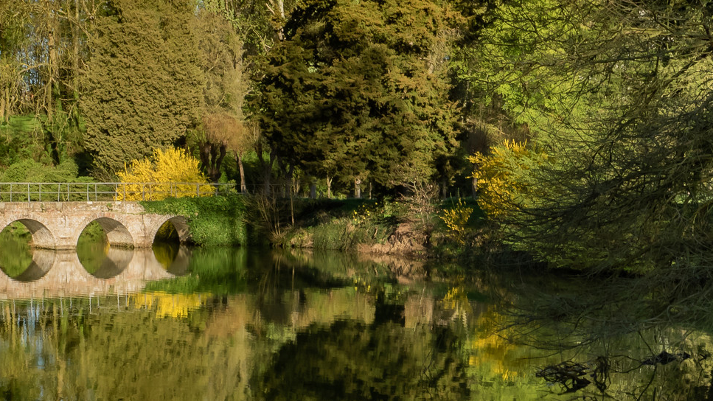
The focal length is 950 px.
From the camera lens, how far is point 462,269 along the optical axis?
2807 centimetres

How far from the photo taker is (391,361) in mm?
14935

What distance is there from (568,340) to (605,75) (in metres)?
6.18

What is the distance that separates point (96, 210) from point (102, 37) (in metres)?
7.80

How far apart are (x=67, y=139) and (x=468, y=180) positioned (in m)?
18.0

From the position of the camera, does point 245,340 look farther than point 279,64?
No

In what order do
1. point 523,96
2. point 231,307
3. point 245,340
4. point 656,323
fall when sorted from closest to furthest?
point 656,323
point 245,340
point 231,307
point 523,96

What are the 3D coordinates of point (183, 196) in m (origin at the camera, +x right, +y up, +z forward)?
(-6.91, 0.16, 37.58)

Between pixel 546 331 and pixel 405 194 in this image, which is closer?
pixel 546 331

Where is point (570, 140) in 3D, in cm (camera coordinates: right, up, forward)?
(305, 86, 1375)

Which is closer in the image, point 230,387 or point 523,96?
point 230,387

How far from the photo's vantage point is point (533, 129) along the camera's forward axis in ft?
88.3

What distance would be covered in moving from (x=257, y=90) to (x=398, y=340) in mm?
21685

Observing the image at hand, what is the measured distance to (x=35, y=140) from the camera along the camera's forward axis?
4260 centimetres

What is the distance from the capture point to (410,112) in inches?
1198

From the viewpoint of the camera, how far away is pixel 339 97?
30.6 meters

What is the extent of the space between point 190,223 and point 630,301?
27849 millimetres

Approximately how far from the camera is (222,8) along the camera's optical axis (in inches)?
1527

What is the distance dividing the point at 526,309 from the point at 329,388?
4.03 m

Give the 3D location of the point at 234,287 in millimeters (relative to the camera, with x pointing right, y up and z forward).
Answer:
(-3240, -2289, 24964)

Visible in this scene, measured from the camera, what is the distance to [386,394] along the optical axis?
12847 millimetres

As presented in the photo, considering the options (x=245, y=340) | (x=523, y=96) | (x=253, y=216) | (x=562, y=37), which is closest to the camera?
(x=562, y=37)

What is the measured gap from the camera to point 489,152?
34.5 m
